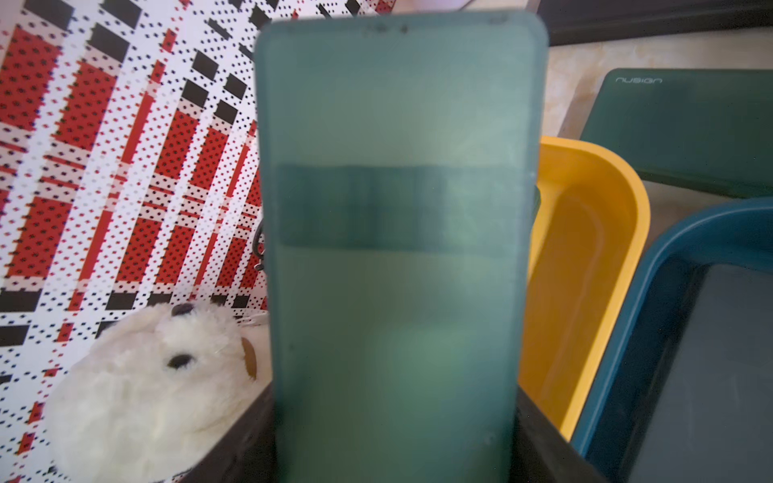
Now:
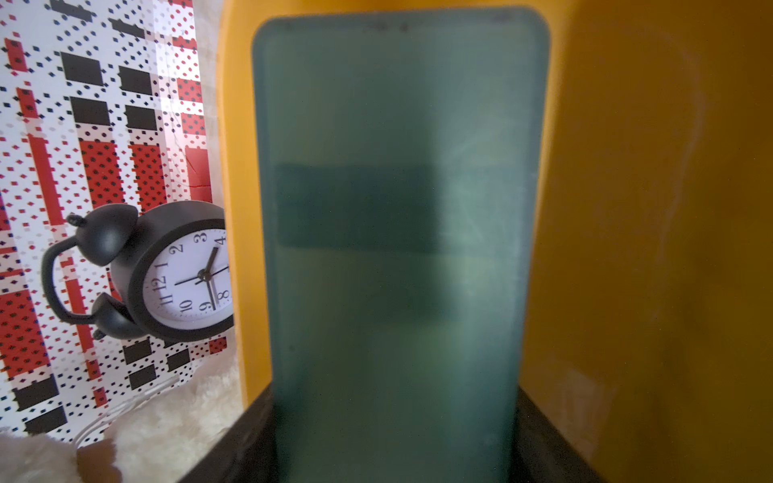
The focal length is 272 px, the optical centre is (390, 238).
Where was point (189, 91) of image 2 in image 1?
hidden
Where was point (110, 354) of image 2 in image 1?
[205, 295]
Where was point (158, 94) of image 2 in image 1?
hidden
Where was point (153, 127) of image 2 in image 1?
hidden
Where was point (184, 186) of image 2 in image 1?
hidden
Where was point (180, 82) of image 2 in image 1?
hidden
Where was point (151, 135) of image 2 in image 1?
hidden
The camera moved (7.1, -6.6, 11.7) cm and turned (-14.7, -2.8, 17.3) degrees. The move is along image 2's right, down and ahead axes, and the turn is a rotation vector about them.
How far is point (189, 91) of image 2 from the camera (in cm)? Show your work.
Same point in image 1: hidden, so can't triangulate
Depth ≈ 28.2 cm
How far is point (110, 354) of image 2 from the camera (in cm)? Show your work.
Same point in image 1: (205, 295)
Lens distortion: small
Corrected for the turn = (205, 295) rotated by (14.7, 2.8, -17.3) degrees = (244, 271)
Shift in x = 244 - 110 = 134 px
Pixels from centre = 244 - 390 = -146 px
Depth = (focal length × move right - pixels from centre × move ahead) / shift = (272 × 7.1 - (-146) × 11.7) / 134 = (1931.2 - (-1708.2)) / 134 = 3639.4 / 134 = 27.2 cm
